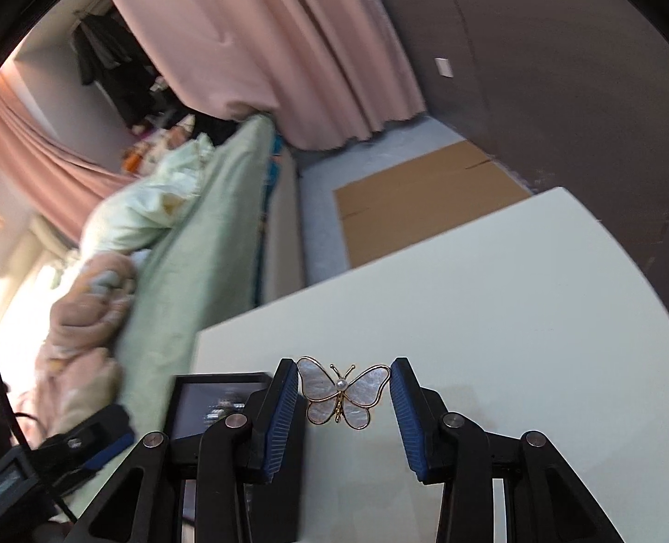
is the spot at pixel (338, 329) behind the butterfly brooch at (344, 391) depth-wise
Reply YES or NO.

YES.

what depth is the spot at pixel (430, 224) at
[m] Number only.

0.880

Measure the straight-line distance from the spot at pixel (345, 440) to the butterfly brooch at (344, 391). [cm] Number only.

8.2

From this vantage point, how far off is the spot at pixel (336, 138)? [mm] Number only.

1448

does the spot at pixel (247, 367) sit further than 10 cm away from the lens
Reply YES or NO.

YES.

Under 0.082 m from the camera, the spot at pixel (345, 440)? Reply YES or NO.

NO.

